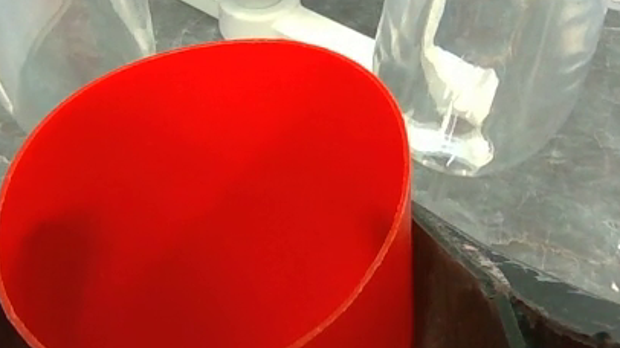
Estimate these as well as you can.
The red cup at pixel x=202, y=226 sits 11 mm from the gripper's fingertips.
